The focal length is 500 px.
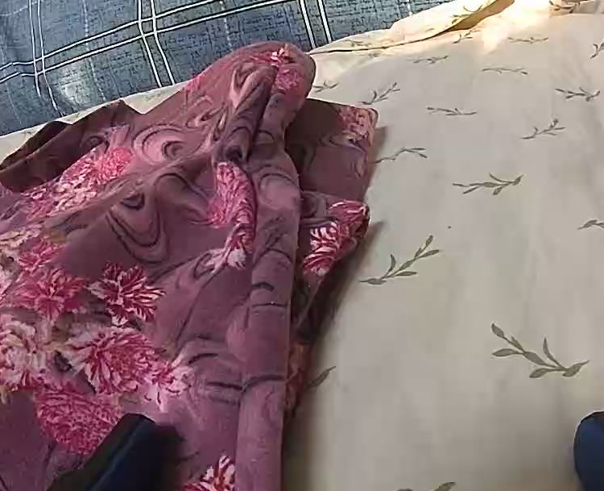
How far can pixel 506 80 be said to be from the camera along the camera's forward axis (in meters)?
0.246

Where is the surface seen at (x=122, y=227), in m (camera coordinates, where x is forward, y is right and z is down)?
(0.154, -0.059, -0.006)

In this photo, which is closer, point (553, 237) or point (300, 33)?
point (553, 237)

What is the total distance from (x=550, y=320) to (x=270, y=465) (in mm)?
82

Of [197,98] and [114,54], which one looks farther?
[114,54]

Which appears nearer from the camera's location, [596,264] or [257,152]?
[596,264]

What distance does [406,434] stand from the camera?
111mm

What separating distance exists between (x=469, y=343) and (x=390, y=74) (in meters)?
0.212

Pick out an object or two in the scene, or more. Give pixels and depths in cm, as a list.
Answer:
- cream pillow (597,244): 13.5 cm

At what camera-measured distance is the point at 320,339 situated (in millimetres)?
140

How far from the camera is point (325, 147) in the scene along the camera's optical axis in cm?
20.2

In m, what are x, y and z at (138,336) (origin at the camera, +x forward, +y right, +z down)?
(0.130, -0.046, 0.024)

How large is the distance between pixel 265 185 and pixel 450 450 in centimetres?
9.8

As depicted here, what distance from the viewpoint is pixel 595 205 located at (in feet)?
0.490

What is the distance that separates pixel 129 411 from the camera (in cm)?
11.5

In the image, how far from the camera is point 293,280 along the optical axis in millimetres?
137

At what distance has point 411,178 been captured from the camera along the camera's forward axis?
0.636 feet

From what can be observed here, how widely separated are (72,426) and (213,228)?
0.254 ft
